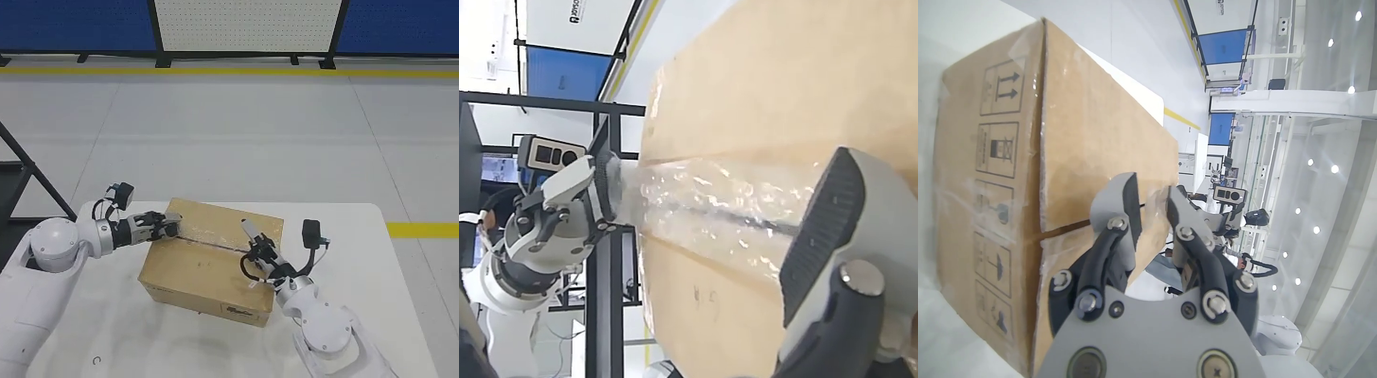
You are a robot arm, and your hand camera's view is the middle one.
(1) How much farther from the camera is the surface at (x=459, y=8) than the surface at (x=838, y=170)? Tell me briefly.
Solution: Close to 469.9 cm.
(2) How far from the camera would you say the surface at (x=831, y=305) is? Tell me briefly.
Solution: The surface at (x=831, y=305) sits about 7.8 cm away.
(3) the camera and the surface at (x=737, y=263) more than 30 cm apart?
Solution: No
